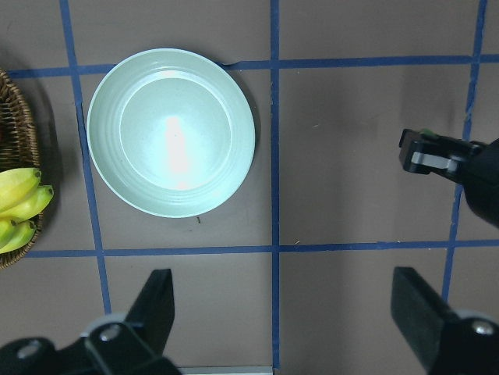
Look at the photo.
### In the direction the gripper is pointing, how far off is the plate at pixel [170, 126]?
29.7 centimetres.

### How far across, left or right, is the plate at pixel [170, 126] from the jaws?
12.2 centimetres to the left.

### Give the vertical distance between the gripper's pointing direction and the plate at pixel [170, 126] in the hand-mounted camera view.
5.0 centimetres up.

